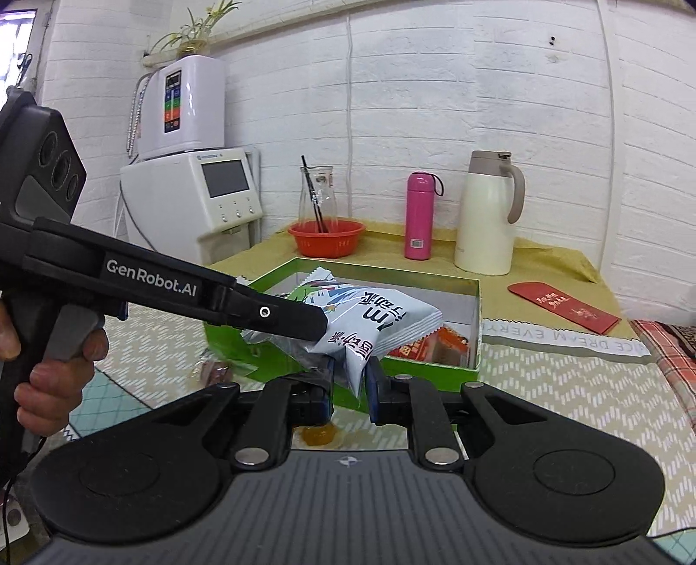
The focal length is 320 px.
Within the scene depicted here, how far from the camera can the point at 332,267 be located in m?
0.487

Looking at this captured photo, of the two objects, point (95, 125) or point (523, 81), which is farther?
point (95, 125)

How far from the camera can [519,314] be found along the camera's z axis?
469mm

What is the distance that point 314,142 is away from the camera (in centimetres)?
83.3

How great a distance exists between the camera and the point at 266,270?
669 mm

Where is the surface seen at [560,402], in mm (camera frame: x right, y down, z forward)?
(223, 126, 273)

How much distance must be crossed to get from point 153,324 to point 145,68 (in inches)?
43.56

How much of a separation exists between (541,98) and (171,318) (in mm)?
887

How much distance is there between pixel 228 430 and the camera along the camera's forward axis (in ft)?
0.241

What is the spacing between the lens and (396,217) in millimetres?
818

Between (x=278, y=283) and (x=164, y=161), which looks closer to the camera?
(x=278, y=283)

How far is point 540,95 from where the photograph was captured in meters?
0.568

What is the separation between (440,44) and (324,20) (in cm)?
34.0

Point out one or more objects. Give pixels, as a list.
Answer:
- green box [474,304]

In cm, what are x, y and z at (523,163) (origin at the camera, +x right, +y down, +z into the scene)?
(40.7, -28.1, 64.6)

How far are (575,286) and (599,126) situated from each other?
39.5 cm

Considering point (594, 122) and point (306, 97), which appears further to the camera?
point (306, 97)

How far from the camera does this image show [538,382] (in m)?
0.310
